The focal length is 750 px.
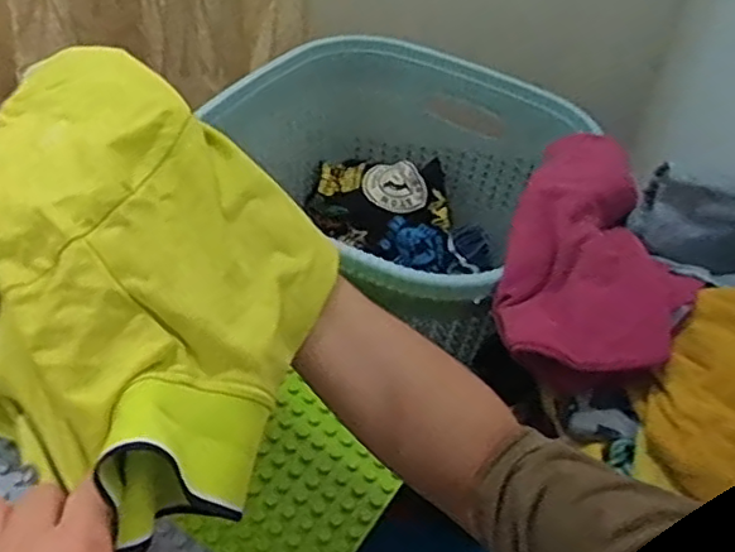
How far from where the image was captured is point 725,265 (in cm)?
76.4

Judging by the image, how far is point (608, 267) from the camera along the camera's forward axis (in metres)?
0.658

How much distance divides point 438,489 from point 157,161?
9.77 inches

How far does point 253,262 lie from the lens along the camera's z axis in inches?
15.84

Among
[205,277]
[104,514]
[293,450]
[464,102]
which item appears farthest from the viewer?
[464,102]

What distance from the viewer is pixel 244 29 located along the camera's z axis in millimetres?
1019

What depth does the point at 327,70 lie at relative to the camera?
1019mm

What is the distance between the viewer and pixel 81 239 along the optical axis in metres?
0.359

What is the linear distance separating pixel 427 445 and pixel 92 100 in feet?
0.888

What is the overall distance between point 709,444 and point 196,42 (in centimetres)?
81.9

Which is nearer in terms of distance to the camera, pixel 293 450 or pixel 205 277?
pixel 205 277

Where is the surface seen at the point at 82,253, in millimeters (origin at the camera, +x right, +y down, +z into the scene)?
(-139, -11, 359)

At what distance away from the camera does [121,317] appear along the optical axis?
1.175 ft

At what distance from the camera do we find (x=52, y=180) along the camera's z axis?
370mm

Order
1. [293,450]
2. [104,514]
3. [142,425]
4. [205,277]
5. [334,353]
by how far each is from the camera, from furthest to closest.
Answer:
1. [293,450]
2. [334,353]
3. [205,277]
4. [142,425]
5. [104,514]

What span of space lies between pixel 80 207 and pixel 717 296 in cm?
53.2

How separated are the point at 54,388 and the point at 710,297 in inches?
21.13

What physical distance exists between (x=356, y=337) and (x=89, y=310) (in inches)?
5.94

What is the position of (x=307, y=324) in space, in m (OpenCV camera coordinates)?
(-0.033, 0.027, 0.416)

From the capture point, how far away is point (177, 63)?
3.515 ft

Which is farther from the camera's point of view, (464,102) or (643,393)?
(464,102)

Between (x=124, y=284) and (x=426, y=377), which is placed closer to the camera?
(x=124, y=284)

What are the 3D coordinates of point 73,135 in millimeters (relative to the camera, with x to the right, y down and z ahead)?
(-152, -73, 385)
